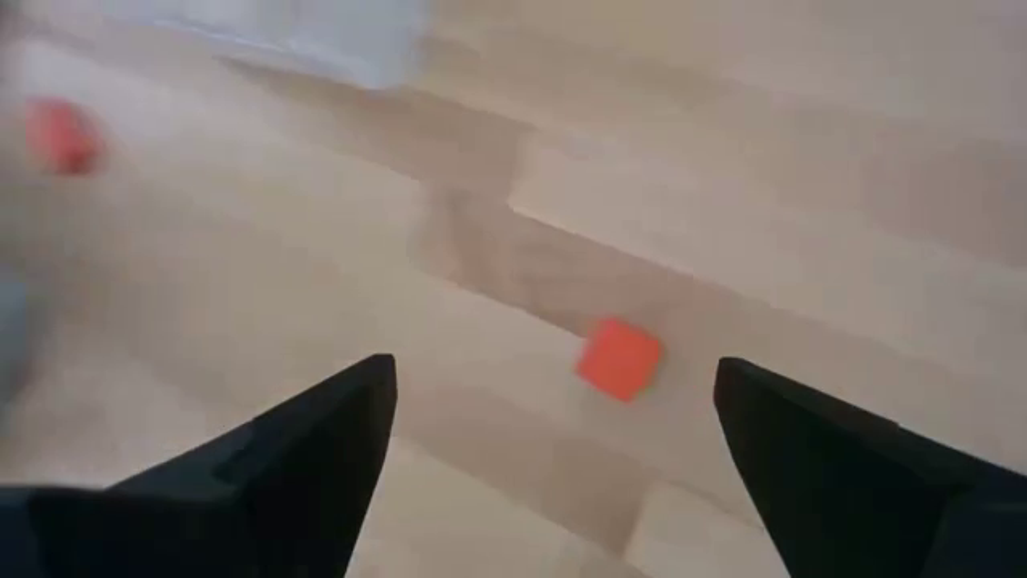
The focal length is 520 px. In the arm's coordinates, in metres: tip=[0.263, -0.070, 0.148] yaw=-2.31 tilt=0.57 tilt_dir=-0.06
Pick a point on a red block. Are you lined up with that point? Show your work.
Red block: pixel (618, 357)
Going straight down, the gripper lands at: (653, 344)
Error right in the picture ~ -0.017 m
Error up in the picture ~ -0.006 m
Picture right, in the arm's axes = (cos(yaw), sin(yaw)) = (cos(-2.31), sin(-2.31)) = (-0.674, -0.739)
Picture up, in the arm's axes = (-sin(yaw), cos(yaw)) = (0.739, -0.674)
Move = error right * picture right + error up * picture up = -0.017 * (-0.674, -0.739) + (-0.006) * (0.739, -0.674) = (0.007, 0.017) m
Goal = tip + move = (0.263, -0.070) + (0.007, 0.017) = (0.270, -0.053) m
Distance to move = sqrt(0.007**2 + 0.017**2) = 0.018 m
Lined up (within 0.02 m)? 0.018 < 0.02, so yes
